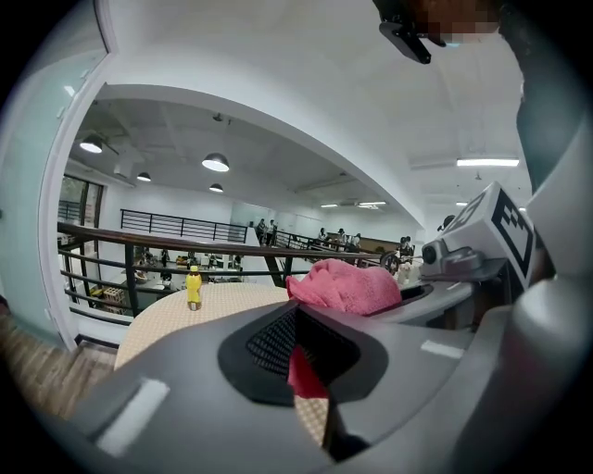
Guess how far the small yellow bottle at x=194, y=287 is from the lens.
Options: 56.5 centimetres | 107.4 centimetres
56.5 centimetres
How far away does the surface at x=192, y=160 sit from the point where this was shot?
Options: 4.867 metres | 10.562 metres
4.867 metres
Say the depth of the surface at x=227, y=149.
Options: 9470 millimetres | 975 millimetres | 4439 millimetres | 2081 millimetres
4439 millimetres
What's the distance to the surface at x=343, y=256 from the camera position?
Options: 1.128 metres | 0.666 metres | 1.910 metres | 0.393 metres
1.910 metres
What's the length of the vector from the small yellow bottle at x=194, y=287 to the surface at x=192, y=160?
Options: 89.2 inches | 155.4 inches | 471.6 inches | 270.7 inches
270.7 inches
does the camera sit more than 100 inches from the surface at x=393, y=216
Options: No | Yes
Yes
